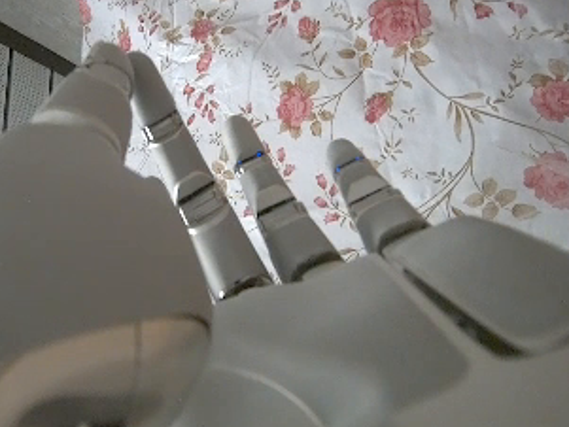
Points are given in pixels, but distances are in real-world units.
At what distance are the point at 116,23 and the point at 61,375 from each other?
96.7 centimetres

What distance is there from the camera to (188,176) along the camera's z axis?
13.3cm

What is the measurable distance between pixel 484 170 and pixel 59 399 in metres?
0.609

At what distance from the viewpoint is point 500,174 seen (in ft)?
1.913

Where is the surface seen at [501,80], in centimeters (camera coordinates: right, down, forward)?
(25.9, -15.6, 59.2)

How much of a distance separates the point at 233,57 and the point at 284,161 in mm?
196

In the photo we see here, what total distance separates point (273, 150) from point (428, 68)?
0.768 ft

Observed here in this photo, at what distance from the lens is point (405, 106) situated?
625 millimetres

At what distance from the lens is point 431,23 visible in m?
0.627

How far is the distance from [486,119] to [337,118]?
18.1 centimetres

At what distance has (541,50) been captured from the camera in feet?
1.931

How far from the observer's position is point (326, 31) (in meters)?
0.678

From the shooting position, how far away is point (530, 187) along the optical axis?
1.882ft

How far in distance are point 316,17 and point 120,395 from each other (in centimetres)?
71.4

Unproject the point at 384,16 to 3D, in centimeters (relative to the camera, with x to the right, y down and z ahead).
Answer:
(13.8, -26.7, 64.8)

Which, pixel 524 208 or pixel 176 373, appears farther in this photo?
pixel 524 208

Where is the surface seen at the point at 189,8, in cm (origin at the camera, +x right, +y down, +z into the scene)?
(-18.5, -36.7, 77.5)

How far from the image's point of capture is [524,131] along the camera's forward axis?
58.1 centimetres

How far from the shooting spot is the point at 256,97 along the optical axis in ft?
2.268
